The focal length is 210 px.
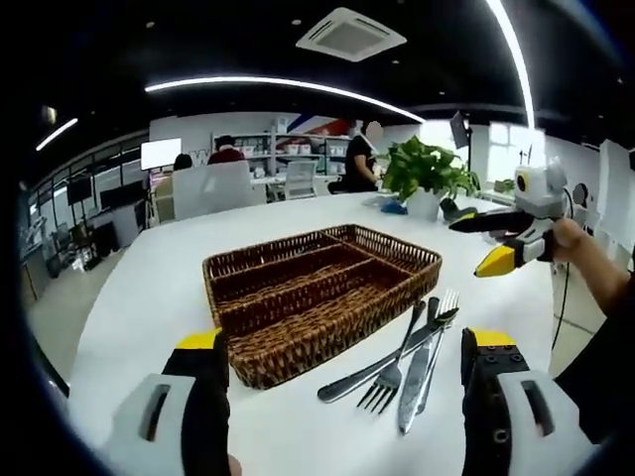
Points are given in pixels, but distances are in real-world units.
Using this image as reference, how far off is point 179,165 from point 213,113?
265.1 centimetres

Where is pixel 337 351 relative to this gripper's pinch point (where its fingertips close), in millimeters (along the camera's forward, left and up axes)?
(85, -3, -66)

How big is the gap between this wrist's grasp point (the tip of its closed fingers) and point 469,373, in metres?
0.085

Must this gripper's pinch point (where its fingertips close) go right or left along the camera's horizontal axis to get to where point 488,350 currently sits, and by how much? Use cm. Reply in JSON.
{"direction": "right", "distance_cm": 7.2}

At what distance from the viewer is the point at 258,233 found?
23.23 inches

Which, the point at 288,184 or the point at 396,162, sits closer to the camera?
the point at 396,162

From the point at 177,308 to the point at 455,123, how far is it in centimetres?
233.6

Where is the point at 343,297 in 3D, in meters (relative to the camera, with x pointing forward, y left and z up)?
(0.305, -0.009, -0.077)

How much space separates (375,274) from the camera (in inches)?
13.37

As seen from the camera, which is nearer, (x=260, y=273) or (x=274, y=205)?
(x=260, y=273)

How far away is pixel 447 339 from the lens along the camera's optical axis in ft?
0.727

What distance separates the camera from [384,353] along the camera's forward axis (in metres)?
0.213

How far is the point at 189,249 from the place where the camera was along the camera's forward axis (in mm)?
473

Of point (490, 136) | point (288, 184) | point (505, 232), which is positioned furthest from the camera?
point (490, 136)

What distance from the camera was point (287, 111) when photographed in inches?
145.39

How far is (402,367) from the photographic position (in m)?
0.191

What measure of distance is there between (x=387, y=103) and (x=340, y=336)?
4880 millimetres

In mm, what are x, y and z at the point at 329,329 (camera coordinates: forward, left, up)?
(190, 7, -81)

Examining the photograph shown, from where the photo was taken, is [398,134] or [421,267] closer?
[421,267]

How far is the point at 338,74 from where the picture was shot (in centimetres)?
266.4

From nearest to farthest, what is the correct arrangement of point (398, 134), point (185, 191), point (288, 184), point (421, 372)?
1. point (421, 372)
2. point (185, 191)
3. point (288, 184)
4. point (398, 134)

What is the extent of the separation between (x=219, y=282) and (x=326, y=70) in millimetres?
3599

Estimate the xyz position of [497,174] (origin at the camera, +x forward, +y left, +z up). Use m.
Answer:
(3.540, -3.630, 1.606)

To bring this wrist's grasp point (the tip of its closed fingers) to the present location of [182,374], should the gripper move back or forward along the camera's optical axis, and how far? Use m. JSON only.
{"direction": "back", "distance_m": 0.069}

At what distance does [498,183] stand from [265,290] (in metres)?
4.271

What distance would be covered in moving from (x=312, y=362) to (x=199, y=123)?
455.9cm

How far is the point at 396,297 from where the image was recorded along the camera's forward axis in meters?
0.254
